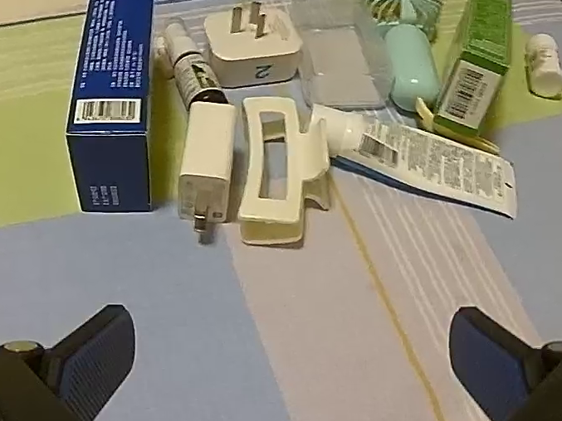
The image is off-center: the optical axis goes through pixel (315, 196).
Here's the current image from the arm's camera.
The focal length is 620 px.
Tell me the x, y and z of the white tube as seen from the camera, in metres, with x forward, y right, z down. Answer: (0.368, 0.076, -0.006)
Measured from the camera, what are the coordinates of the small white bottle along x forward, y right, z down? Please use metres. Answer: (0.424, 0.183, -0.075)
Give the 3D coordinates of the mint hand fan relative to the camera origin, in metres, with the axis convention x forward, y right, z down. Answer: (0.421, 0.077, -0.097)
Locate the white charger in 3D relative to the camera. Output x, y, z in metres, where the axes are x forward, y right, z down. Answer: (0.307, -0.043, -0.002)
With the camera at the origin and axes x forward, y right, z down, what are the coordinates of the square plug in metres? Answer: (0.387, -0.027, -0.076)
